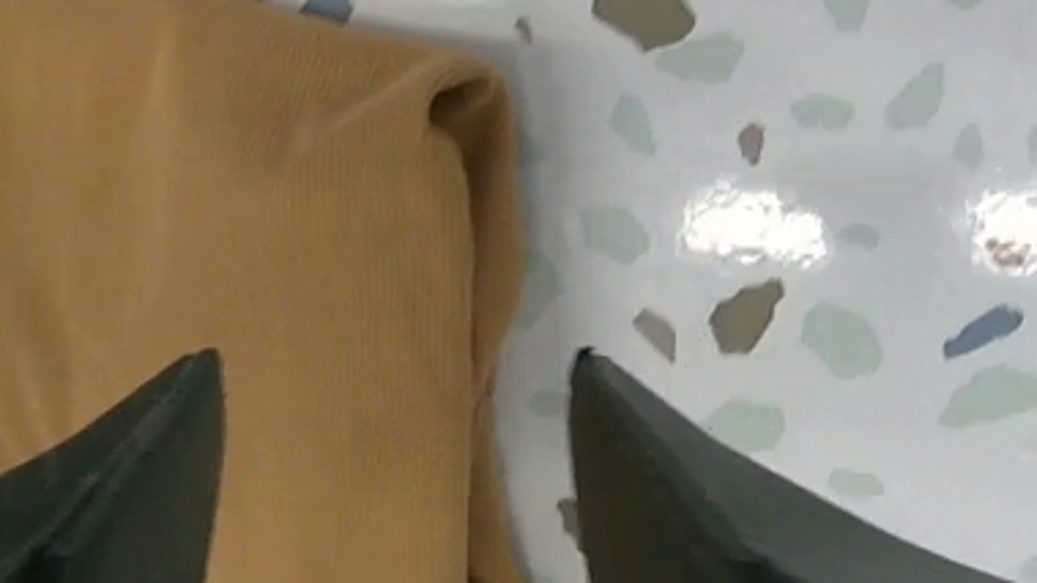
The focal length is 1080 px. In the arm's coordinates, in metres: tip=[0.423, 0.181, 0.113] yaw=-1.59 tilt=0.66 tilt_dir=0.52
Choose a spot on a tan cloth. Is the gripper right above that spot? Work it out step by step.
Tan cloth: pixel (91, 171)
Spot straight below the gripper: (566, 194)
Offset right in the picture ≈ -0.113 m
Offset up in the picture ≈ -0.001 m
Picture right, in the arm's axes = (cos(yaw), sin(yaw)) = (cos(-1.59), sin(-1.59)) = (-0.019, -1.000)
Picture up, in the arm's axes = (-sin(yaw), cos(yaw)) = (1.000, -0.019)
Move = offset right × picture right + offset up × picture up = -0.113 × (-0.019, -1.000) + (-0.001) × (1.000, -0.019) = (0.001, 0.113) m
New position = tip + move = (0.423, 0.181) + (0.001, 0.113) = (0.424, 0.294) m
Distance to move = √(0.001² + 0.113²) = 0.113 m
Lined up (within 0.02 m)? 0.113 ≥ 0.02, so no
